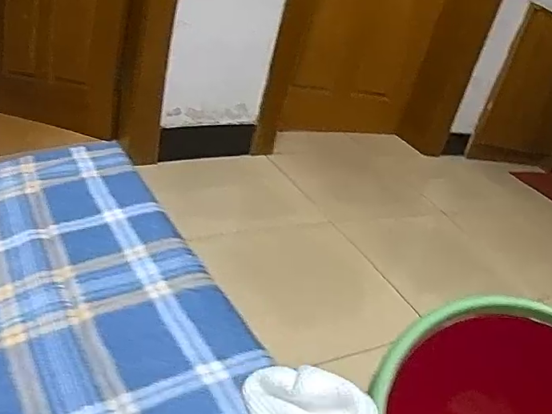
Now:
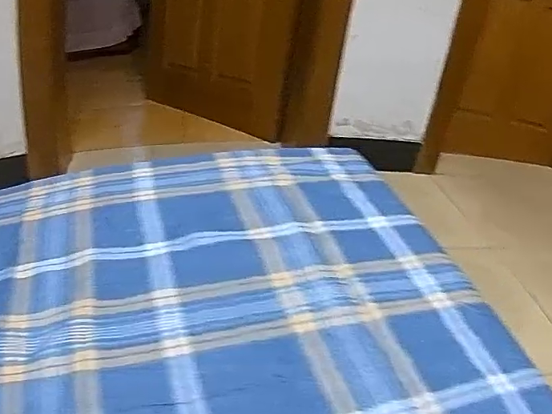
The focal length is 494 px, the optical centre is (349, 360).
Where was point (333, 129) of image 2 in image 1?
[164, 120]
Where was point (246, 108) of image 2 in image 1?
[82, 109]
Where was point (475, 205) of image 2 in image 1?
[314, 181]
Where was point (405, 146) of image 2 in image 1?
[240, 128]
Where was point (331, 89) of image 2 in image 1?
[160, 80]
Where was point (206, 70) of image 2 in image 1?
[43, 75]
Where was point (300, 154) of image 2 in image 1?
[59, 156]
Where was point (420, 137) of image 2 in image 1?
[254, 118]
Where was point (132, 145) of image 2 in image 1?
out of view
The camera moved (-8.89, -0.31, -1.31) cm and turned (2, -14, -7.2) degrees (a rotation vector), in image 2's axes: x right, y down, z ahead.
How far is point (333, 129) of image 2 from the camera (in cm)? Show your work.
Same point in image 1: (164, 120)
Lens distortion: too large to triangulate
Estimated depth: about 150.3 cm
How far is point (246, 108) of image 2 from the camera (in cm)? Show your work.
Same point in image 1: (82, 109)
Lens distortion: too large to triangulate
Estimated depth: about 167.5 cm
